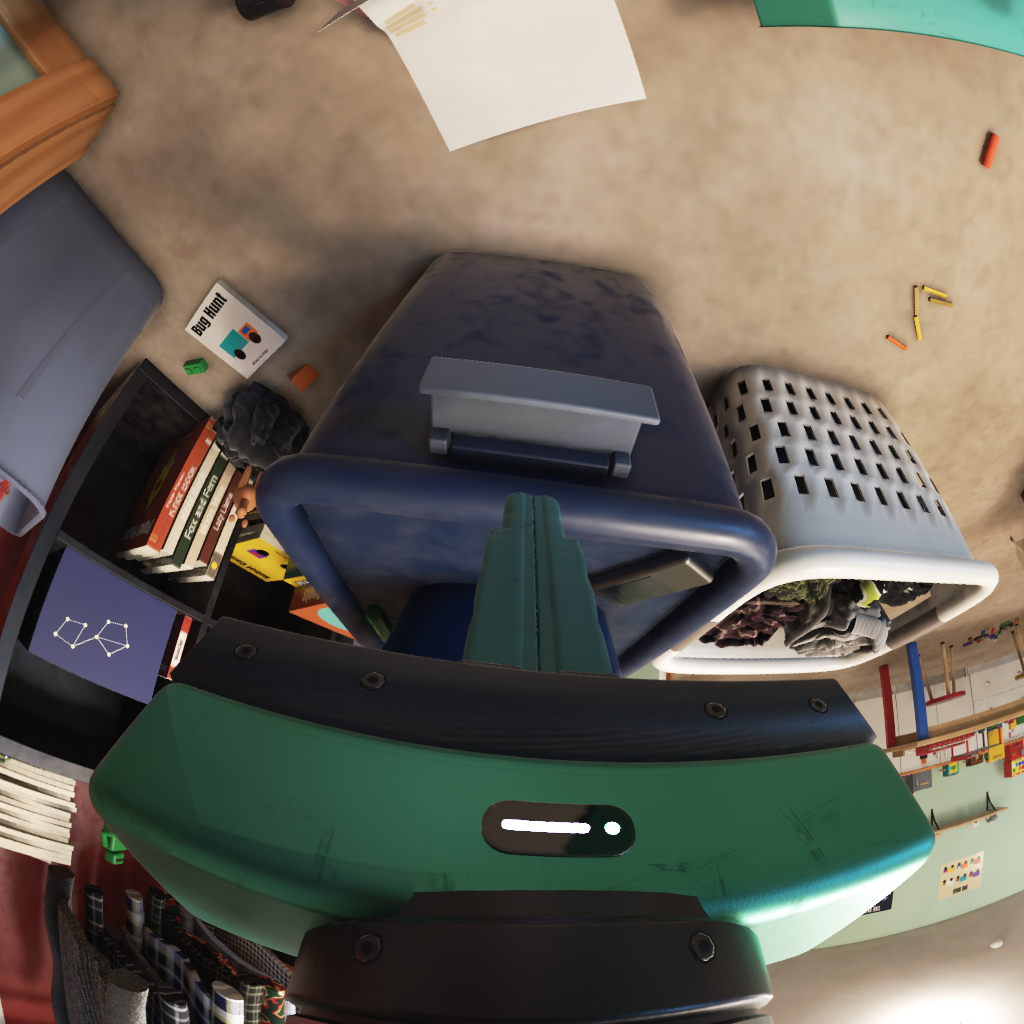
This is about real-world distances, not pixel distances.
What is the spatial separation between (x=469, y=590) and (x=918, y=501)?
573mm

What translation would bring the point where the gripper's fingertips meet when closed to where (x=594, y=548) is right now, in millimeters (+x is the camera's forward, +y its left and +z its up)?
(125, -53, -23)

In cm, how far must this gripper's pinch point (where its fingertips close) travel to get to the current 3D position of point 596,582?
17.4

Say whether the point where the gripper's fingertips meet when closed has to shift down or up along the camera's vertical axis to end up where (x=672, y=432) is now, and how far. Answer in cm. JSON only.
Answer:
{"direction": "up", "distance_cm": 6.4}

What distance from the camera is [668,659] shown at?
24.65 inches

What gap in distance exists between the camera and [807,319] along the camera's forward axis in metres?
0.504

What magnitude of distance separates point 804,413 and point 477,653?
1.981ft

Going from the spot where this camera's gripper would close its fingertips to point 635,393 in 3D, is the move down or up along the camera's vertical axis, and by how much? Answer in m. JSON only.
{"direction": "up", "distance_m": 0.070}

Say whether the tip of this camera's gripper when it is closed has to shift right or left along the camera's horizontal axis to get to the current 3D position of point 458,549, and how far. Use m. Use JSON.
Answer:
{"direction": "left", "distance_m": 0.050}

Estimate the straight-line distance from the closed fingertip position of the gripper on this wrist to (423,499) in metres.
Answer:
0.082

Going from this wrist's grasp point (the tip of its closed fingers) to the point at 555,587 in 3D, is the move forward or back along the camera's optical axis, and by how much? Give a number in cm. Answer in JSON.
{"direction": "back", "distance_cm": 8.2}

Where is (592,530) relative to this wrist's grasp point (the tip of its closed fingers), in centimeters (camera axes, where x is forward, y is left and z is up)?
(6.0, -3.9, -0.8)

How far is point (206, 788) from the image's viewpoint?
42mm

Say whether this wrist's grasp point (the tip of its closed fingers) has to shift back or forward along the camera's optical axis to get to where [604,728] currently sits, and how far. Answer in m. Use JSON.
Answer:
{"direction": "back", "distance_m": 0.143}

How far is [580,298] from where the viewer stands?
1.460 feet

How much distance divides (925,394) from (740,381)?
38.8 centimetres

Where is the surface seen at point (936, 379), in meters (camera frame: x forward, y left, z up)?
(0.515, -0.710, 0.222)

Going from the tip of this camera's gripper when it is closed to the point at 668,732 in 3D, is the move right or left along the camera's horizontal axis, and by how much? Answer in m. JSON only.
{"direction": "right", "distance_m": 0.017}

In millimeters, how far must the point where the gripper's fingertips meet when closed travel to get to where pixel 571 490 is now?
69

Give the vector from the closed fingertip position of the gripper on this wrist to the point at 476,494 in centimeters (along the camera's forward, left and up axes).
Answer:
(5.6, 2.8, 1.3)
